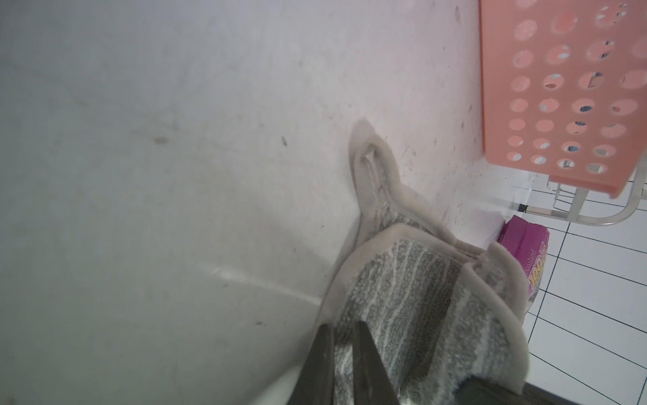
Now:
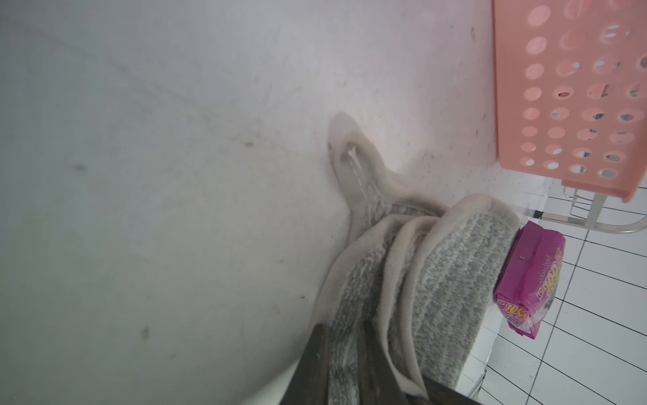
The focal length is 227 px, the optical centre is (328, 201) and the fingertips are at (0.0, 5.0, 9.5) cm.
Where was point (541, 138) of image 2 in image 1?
[529, 131]
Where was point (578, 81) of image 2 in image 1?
[567, 70]
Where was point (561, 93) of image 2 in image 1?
[549, 84]
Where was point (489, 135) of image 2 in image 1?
[475, 128]
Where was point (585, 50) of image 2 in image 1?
[576, 36]
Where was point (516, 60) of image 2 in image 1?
[502, 47]
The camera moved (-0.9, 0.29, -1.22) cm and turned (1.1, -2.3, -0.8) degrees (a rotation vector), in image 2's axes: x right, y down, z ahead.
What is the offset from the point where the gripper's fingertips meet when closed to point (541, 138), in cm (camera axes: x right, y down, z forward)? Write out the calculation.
In image 1: (529, 131)
Lens distortion: small
Without the rotation = (529, 131) rotated by (-1.1, 2.3, 0.8) degrees = (546, 136)
Shift in x = 546 - 541 = 5 px, too small to triangulate
Depth by eye ≈ 15.4 cm
Right of the camera ≈ 14.5 cm
Down from the camera ≈ -4.1 cm
Offset = (right, down, depth) - fingertips = (14.5, -4.1, 15.4) - (0.0, 5.0, 9.5) = (14.5, -9.1, 5.9) cm
Between the fingers? no
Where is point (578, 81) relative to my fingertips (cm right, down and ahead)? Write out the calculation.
In image 1: (567, 70)
Lens distortion: small
Without the rotation = (567, 70) rotated by (-1.1, 2.3, 0.8) degrees = (586, 74)
Shift in x = 586 - 578 = 8 px, too small to triangulate
Depth by eye ≈ 12.1 cm
Right of the camera ≈ 13.4 cm
Down from the camera ≈ -6.1 cm
Offset = (right, down, depth) - fingertips = (13.4, -6.1, 12.1) - (0.0, 5.0, 9.5) = (13.4, -11.1, 2.6) cm
Between the fingers? no
